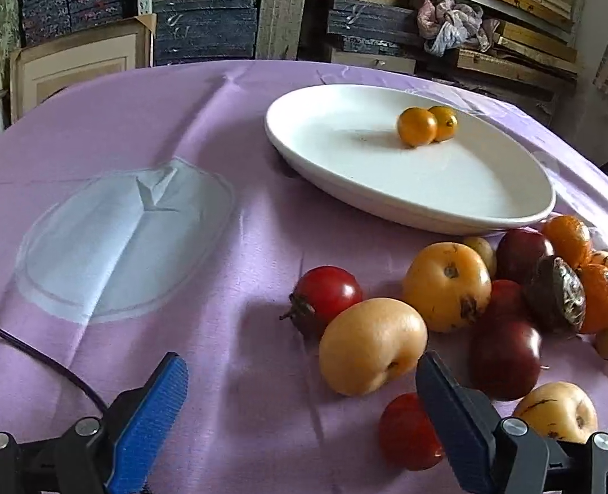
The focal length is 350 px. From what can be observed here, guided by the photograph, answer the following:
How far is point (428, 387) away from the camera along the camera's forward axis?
0.312 ft

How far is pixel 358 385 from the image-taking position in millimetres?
122

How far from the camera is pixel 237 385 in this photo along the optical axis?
0.135m

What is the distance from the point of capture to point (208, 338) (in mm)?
147

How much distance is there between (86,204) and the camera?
22.1cm

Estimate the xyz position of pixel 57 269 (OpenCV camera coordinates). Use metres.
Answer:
(-0.150, 0.012, 0.172)

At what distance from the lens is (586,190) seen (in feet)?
1.097

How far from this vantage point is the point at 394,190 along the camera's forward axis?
0.249 m

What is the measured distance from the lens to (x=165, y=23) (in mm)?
1031

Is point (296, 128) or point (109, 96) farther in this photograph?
point (109, 96)

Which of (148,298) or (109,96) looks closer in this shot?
(148,298)

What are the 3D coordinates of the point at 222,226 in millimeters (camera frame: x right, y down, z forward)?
(-50, -13, 207)

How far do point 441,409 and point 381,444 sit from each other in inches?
1.74

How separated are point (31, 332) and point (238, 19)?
130.6 centimetres

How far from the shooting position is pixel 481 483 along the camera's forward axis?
0.056 meters

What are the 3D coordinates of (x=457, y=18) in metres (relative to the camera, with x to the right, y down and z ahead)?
(0.603, -0.908, 1.048)

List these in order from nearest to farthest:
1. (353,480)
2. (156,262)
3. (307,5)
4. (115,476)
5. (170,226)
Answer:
(115,476), (353,480), (156,262), (170,226), (307,5)

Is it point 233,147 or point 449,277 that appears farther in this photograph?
point 233,147

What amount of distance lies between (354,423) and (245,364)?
0.175ft

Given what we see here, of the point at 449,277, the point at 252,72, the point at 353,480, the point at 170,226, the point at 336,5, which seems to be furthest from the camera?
the point at 336,5

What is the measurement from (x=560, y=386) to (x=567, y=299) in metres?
0.037

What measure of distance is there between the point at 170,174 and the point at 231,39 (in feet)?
3.801

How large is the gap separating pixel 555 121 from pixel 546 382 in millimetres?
1819
